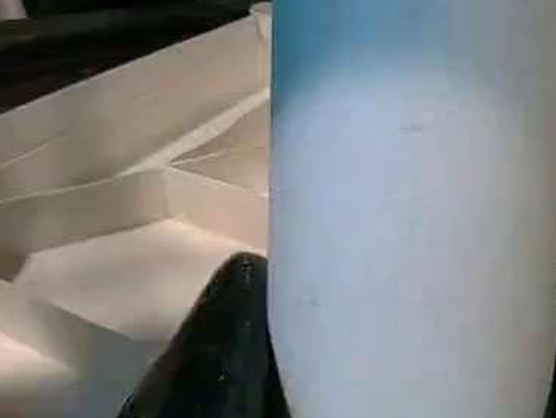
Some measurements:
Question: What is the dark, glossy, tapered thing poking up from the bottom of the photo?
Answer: a gripper finger

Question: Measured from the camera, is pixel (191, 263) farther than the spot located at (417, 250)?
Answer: yes

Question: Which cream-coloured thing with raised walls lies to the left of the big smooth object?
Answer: a tray with compartments

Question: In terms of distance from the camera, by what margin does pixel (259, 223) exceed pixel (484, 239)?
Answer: 24.2 cm

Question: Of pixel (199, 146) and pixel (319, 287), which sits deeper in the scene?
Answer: pixel (199, 146)

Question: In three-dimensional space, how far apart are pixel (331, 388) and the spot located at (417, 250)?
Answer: 2.0 cm

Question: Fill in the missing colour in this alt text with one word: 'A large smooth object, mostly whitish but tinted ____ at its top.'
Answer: blue

